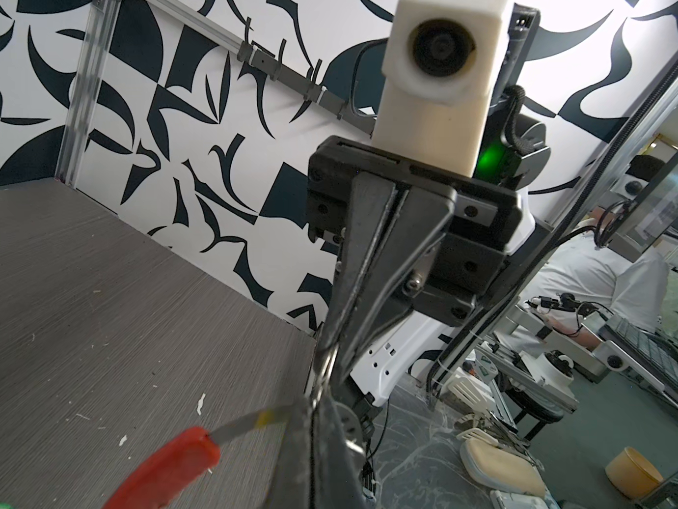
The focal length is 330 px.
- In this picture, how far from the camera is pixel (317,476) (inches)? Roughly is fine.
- ~3 in
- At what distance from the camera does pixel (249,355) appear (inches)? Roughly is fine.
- ~25 in
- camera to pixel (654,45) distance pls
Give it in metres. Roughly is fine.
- ~0.59 m
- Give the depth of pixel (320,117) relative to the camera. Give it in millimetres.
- ~673 mm
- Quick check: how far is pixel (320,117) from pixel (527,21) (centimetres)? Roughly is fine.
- ~54 cm
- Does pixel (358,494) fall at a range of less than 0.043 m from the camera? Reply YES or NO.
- NO
